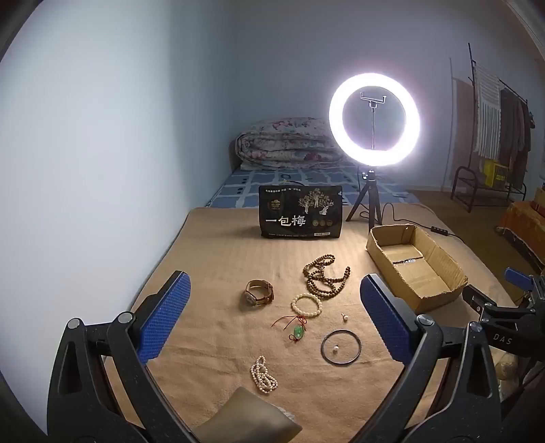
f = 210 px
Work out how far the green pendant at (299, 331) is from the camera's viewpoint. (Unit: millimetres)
333 mm
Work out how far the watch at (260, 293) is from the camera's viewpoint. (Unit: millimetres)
418 mm
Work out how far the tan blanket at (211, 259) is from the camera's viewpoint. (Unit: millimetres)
522 mm
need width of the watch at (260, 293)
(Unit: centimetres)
5.9 cm
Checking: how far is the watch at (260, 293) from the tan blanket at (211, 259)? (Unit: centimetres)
17.5 cm
